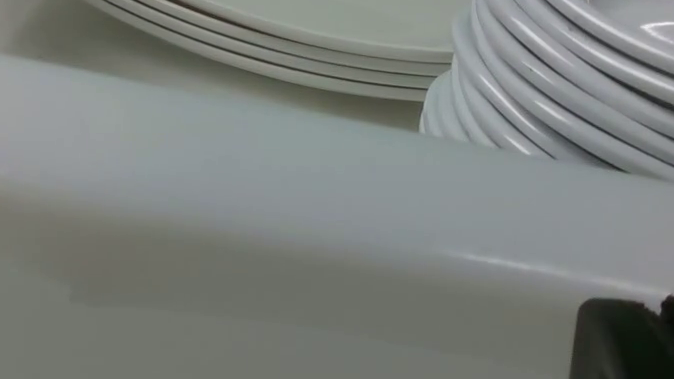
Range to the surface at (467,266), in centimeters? about 12.3 cm
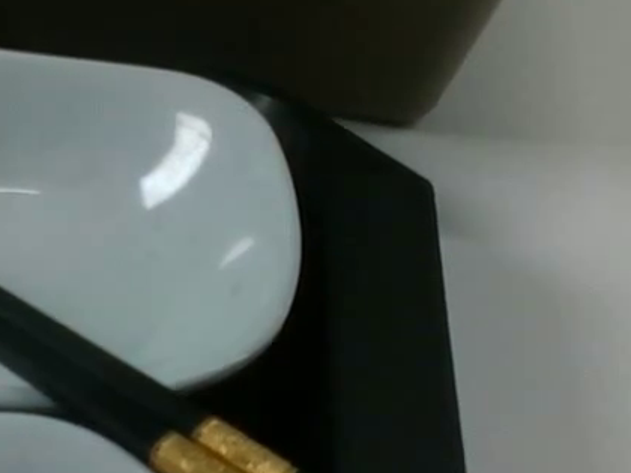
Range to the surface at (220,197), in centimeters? about 33.0 cm
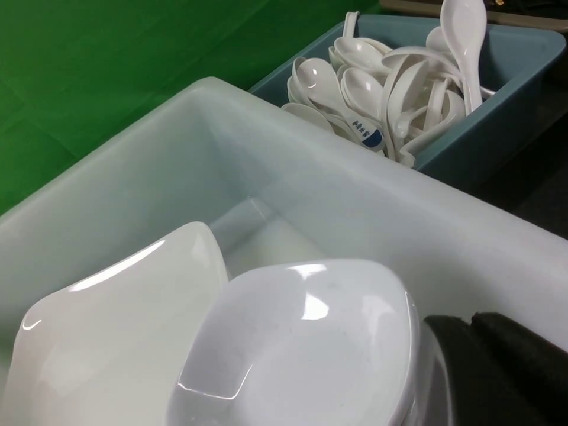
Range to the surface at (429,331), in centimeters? about 11.0 cm
